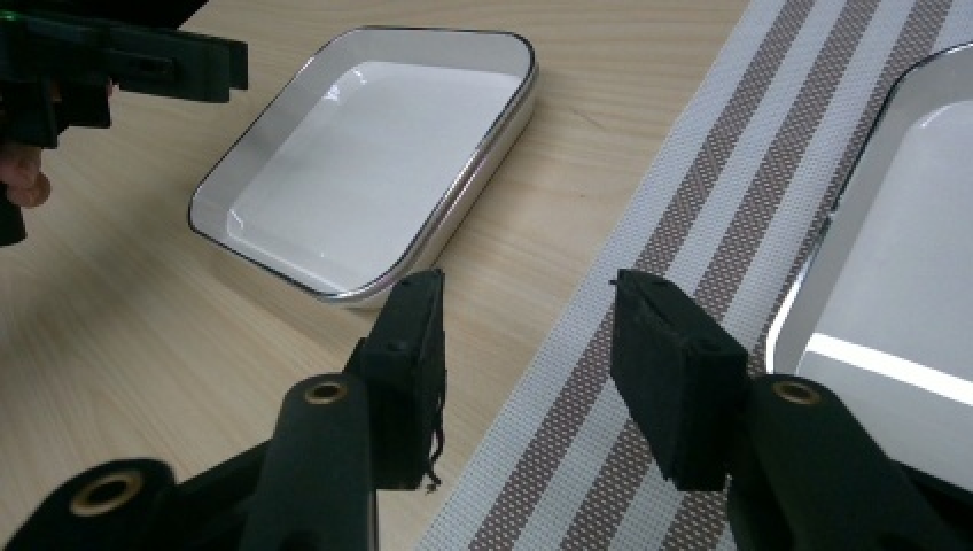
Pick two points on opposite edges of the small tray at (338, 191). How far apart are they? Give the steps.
True span: about 15.0 cm
Edge pixels: (280, 276), (446, 30)
Span in pixels = sqrt((446 - 280)^2 + (276 - 30)^2) = 297 px
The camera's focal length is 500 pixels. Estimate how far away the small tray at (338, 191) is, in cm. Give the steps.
Depth = focal length * true span / span in pixels = 500 * 15.0 / 297 = 25.3 cm
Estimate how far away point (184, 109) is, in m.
0.377
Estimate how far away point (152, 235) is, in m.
0.299
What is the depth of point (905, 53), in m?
0.186
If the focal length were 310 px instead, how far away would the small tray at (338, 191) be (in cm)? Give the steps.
Depth = focal length * true span / span in pixels = 310 * 15.0 / 297 = 15.7 cm
